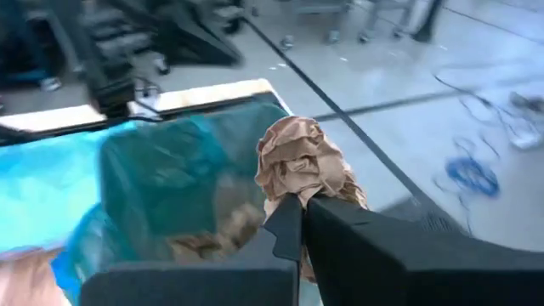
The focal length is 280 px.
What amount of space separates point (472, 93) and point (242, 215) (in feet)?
9.537

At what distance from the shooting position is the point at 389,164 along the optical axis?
173.8 centimetres

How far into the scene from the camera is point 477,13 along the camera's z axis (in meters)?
4.233

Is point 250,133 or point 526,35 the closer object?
point 250,133

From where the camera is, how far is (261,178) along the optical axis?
112 millimetres

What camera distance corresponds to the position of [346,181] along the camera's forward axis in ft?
0.340

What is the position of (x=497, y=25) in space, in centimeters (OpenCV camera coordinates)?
(318.6, -182.6, 386.2)

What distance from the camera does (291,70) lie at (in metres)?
2.606

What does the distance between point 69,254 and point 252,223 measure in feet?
0.616

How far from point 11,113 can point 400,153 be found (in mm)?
2648

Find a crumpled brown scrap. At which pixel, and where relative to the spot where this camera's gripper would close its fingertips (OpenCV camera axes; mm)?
(299, 161), offset (0, -16, -4)

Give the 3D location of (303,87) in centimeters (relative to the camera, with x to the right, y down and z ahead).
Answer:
(26.8, -57.8, 238.3)

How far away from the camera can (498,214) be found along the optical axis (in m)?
1.517

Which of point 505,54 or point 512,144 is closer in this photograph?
point 512,144

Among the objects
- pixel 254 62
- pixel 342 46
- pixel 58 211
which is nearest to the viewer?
pixel 58 211

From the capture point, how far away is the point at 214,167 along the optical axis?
321mm

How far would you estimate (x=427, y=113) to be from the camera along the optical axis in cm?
221.0

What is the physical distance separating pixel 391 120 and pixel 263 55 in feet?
4.694
